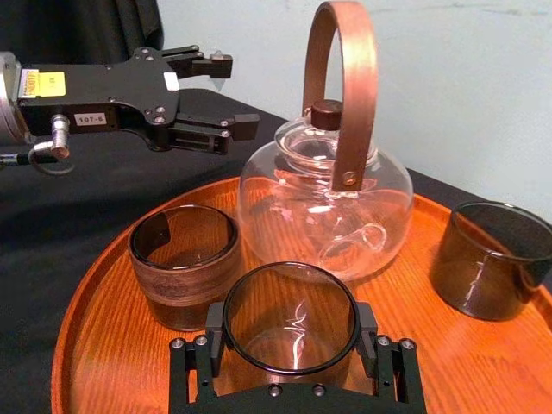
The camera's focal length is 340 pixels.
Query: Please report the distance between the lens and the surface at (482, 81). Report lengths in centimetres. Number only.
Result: 34.3
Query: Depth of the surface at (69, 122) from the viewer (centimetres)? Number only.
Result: 22.0
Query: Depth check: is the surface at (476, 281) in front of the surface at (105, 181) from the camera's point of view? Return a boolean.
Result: true
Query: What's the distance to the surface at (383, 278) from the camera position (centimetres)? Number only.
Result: 26.5
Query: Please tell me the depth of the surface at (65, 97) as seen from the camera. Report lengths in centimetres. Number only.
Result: 21.6
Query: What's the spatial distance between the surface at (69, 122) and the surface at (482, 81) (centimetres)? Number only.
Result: 37.3
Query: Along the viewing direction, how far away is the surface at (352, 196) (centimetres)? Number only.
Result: 22.6
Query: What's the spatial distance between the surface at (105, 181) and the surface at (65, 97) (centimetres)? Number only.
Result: 19.4
